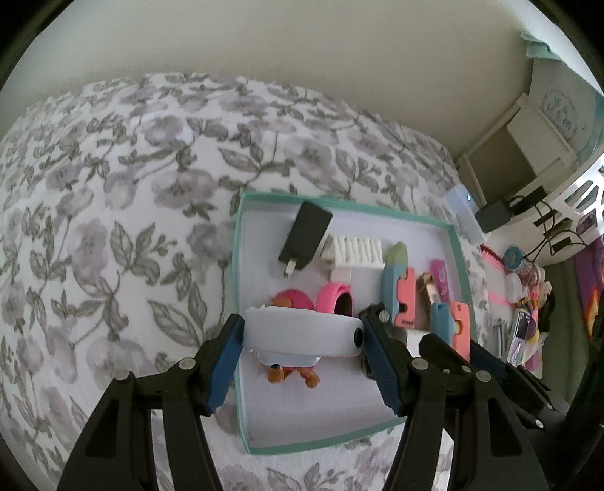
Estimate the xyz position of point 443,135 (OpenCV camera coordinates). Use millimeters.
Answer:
(351, -306, 432)

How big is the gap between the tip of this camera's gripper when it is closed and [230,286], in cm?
9.5

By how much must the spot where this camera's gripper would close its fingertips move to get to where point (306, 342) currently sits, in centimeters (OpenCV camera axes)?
(0.2, 0.0, -3.8)

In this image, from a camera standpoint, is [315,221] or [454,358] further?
[315,221]

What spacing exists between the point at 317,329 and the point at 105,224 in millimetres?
242

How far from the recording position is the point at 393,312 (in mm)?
212

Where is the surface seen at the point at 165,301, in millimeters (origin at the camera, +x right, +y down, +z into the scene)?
(-120, 37, 179)

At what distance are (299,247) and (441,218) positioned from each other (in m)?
0.267

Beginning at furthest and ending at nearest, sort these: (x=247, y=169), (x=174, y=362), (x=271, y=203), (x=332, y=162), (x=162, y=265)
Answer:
(x=332, y=162) → (x=247, y=169) → (x=271, y=203) → (x=162, y=265) → (x=174, y=362)

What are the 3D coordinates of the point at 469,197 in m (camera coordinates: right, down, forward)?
(0.304, -0.112, 0.326)

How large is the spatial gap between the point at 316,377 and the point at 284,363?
0.212ft

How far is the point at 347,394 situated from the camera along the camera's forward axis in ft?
0.623

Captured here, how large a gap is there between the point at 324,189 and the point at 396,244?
0.354 ft

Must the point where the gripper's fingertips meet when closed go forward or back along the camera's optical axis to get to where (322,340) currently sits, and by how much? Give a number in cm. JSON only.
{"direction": "back", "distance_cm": 3.7}

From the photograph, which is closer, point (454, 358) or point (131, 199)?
point (454, 358)

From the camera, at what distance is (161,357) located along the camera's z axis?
161mm

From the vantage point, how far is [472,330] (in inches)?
9.18

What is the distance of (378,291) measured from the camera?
23.7 centimetres

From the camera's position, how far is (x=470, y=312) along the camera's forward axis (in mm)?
241

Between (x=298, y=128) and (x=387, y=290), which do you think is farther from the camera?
(x=298, y=128)

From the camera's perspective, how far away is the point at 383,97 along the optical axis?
37.4 cm

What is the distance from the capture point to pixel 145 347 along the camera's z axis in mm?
159

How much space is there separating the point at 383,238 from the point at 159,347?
26.2 centimetres

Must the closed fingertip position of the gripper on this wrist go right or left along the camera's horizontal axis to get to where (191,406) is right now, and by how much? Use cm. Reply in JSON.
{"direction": "left", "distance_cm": 3.2}

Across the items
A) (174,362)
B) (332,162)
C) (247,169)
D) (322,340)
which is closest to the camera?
(322,340)

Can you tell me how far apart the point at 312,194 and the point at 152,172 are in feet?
0.628

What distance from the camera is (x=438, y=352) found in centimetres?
11.9
